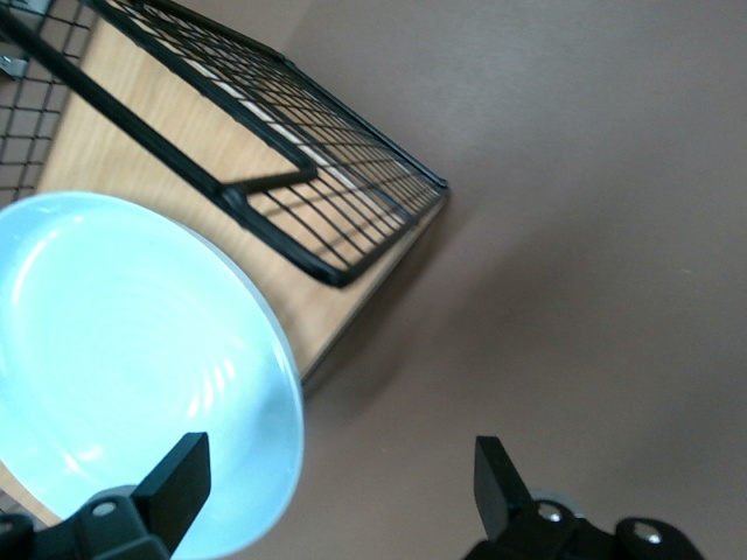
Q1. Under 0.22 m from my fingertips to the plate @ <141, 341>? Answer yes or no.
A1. Yes

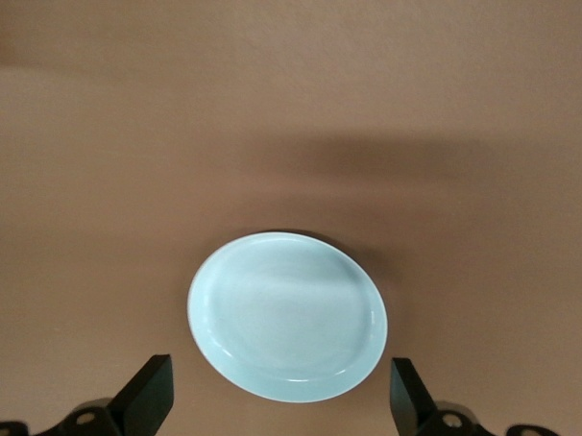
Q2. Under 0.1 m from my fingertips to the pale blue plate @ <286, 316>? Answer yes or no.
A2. No

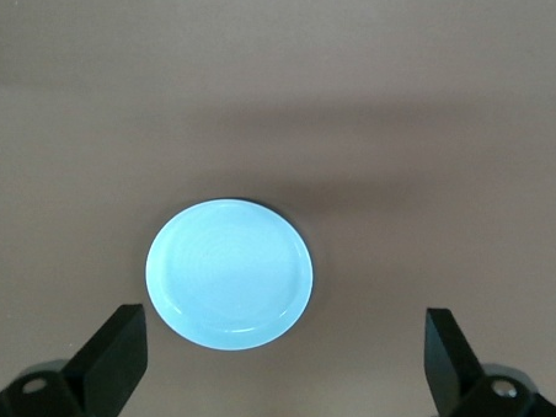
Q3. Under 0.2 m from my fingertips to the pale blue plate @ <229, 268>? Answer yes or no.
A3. No

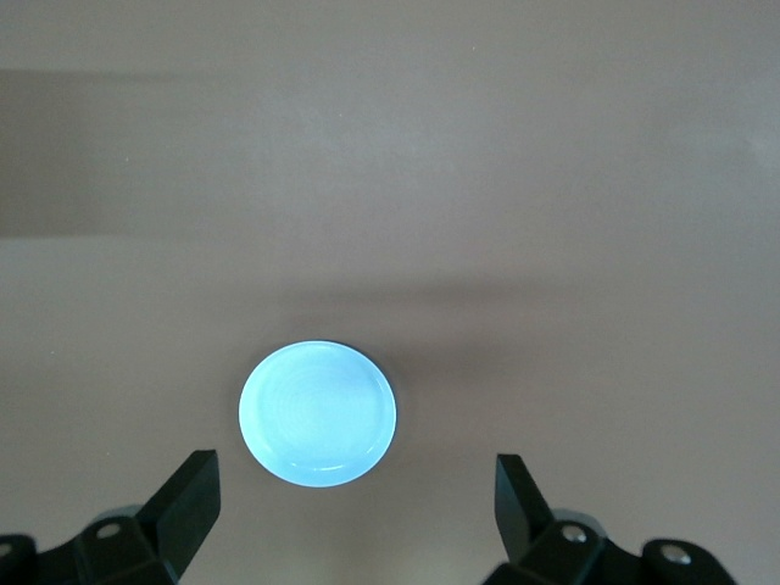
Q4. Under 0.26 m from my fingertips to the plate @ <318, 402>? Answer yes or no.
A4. No

